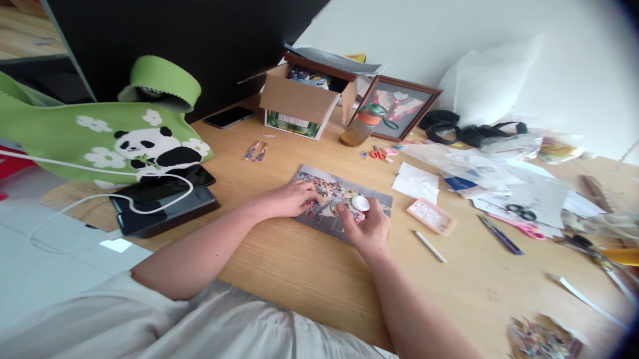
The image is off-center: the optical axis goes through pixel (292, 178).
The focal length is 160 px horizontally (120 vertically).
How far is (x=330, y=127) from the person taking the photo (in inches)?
23.20

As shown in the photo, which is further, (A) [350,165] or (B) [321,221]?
(A) [350,165]

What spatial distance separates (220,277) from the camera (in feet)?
0.81

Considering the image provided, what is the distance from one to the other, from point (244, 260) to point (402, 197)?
1.385 ft

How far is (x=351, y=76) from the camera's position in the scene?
0.43m

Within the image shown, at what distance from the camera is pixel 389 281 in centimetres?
22.1

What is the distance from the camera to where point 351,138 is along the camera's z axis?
508 mm

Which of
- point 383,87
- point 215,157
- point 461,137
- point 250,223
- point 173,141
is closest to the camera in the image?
point 250,223

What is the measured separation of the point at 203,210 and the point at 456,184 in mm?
693

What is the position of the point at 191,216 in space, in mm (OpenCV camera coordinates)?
(-190, 96, 295)

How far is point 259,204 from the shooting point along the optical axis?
0.25m

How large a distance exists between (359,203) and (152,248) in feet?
1.15

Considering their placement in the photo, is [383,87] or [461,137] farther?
[461,137]

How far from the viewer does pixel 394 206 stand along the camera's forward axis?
39.0cm

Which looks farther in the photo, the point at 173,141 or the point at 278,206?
the point at 173,141

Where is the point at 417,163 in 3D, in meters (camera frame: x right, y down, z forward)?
(0.424, -0.070, 0.525)

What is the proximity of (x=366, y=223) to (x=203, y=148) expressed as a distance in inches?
14.61

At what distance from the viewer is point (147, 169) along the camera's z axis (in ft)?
0.99

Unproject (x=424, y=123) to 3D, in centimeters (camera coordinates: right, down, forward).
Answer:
(60.6, -33.8, 71.3)

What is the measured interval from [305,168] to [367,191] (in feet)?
0.58

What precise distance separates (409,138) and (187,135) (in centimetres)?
77.3

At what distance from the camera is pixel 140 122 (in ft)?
0.80

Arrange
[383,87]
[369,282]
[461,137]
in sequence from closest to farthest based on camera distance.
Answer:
1. [369,282]
2. [383,87]
3. [461,137]
